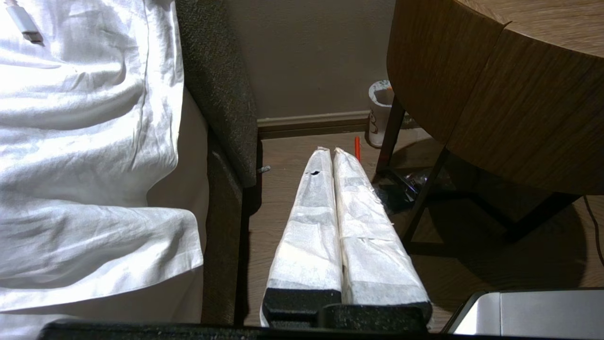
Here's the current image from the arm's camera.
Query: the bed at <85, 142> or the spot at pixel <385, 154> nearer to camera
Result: the bed at <85, 142>
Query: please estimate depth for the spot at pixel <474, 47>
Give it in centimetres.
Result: 26.9 centimetres
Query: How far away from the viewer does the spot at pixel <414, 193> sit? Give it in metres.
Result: 0.825 metres
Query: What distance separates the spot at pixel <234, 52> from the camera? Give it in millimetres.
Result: 664 millimetres
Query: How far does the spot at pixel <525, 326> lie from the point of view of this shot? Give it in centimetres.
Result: 44.4 centimetres
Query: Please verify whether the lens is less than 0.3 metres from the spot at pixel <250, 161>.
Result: no
